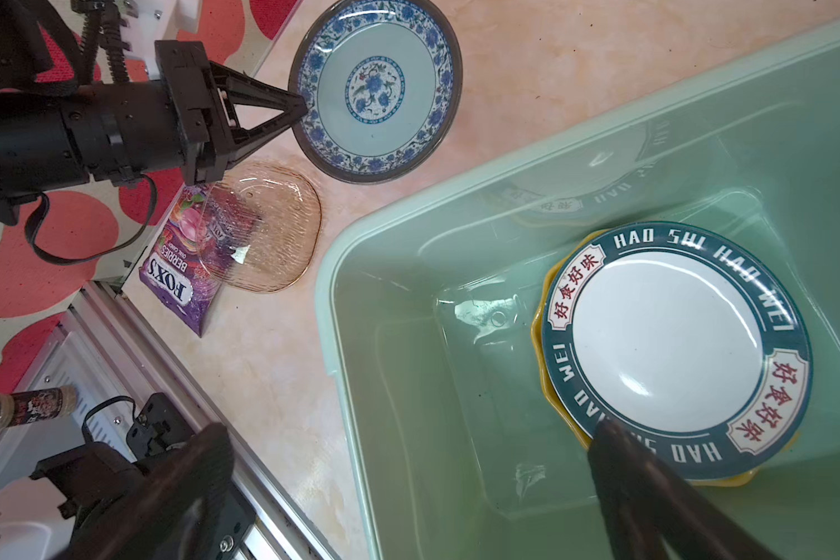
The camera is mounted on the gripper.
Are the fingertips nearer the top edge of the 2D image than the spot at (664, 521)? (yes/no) yes
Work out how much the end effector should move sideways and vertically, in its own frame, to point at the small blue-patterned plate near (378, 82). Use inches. 0.9in to the left, then 1.9in up
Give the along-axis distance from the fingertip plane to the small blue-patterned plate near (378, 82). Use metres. about 0.272m
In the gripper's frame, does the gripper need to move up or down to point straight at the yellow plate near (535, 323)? down
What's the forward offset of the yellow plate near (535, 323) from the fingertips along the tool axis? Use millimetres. about 202mm
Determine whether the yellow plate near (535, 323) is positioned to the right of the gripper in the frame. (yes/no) yes
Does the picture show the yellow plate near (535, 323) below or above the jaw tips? above
